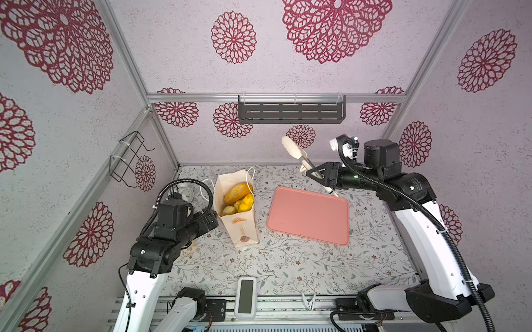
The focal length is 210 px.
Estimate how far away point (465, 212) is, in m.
0.702
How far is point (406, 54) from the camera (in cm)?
82.9
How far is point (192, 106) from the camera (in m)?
0.997
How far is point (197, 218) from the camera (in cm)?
59.2
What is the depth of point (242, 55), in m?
0.823
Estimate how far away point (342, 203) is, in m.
1.060
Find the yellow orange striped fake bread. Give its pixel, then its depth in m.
(248, 201), 0.795 m
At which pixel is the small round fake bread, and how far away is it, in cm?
(229, 210), 80.7 cm
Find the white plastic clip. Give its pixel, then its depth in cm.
(309, 305), 75.3 cm
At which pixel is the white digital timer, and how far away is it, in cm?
(245, 294), 75.6 cm
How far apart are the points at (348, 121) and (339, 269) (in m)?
0.726
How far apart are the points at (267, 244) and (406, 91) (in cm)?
93.5
